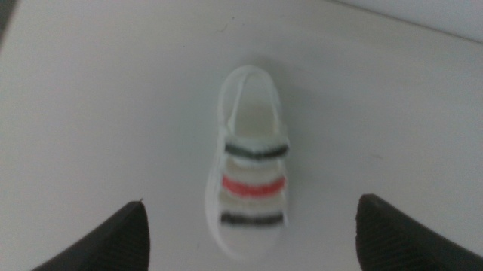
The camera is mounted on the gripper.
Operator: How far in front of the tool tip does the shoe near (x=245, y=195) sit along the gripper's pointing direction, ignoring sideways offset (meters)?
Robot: 0.112 meters.
